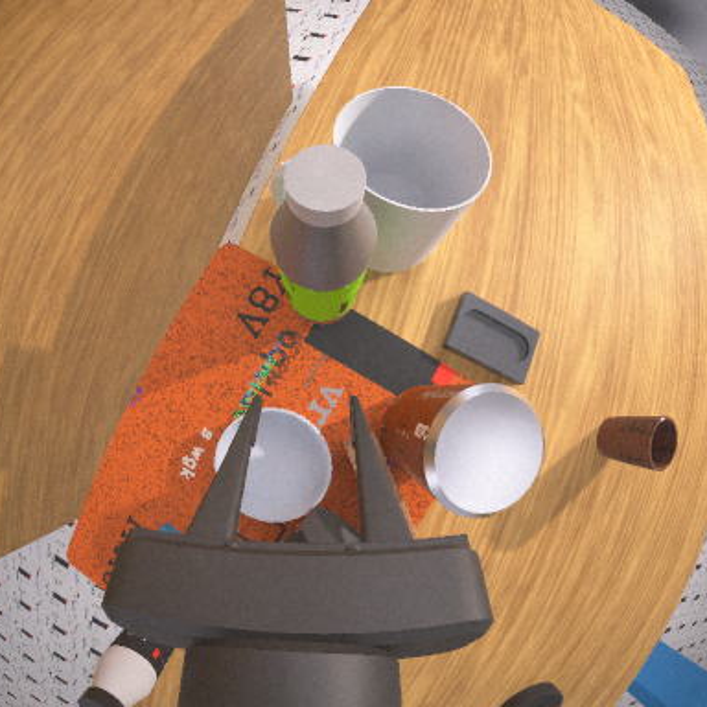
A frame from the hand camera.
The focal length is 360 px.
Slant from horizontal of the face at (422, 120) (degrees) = 89
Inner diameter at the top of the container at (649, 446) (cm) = 4
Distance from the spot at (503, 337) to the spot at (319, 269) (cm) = 19
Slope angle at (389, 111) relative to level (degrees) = 89
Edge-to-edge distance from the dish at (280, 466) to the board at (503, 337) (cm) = 12
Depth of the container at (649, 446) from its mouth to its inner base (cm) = 7
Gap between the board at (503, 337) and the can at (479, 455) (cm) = 3
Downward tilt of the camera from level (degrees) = 82
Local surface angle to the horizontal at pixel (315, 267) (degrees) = 68
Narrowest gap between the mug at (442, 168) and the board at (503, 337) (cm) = 4
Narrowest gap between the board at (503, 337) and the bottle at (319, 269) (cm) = 8
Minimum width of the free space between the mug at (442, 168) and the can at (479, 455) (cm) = 9
